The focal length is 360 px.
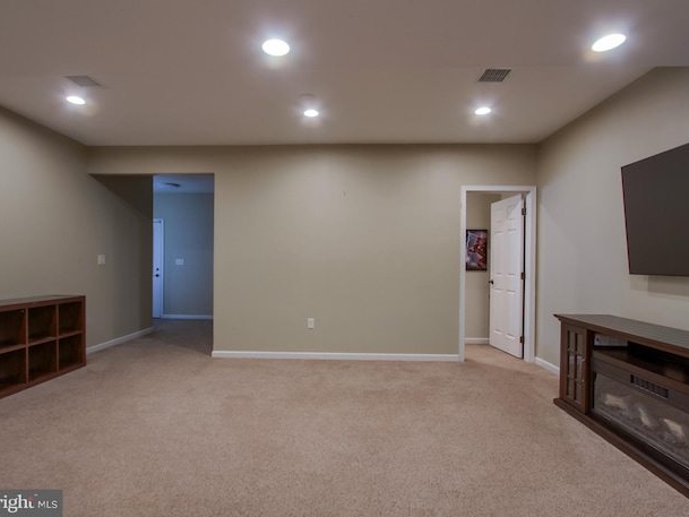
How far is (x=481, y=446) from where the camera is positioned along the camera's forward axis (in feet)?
7.63

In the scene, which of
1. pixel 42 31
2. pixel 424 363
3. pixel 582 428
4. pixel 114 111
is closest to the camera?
pixel 42 31

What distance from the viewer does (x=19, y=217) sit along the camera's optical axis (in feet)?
11.8

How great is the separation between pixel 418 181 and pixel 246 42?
2793 millimetres

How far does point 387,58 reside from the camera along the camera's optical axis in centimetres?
215

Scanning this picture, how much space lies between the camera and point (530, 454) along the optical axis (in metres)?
2.23

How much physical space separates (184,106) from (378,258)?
258 centimetres

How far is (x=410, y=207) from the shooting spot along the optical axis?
4.38 m

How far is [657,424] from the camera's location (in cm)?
220

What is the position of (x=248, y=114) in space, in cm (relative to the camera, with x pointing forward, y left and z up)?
(348, 93, 139)

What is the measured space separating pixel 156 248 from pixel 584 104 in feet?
24.9

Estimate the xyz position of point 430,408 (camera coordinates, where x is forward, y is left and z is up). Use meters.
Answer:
(2.90, -0.69, -1.20)

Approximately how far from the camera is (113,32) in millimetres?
1903

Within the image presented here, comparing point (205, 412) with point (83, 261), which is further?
point (83, 261)

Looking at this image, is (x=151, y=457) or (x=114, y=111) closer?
(x=151, y=457)

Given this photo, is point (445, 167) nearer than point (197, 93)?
No

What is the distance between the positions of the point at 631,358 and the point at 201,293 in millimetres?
7041

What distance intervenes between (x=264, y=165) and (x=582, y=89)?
3284 millimetres

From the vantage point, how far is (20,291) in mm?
3621

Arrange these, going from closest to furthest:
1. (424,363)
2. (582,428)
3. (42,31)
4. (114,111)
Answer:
(42,31) < (582,428) < (114,111) < (424,363)

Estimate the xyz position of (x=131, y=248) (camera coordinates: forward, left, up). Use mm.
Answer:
(5335, 3162, 151)

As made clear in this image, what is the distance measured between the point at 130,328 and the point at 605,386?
5719 millimetres

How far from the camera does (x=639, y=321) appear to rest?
2.71 metres
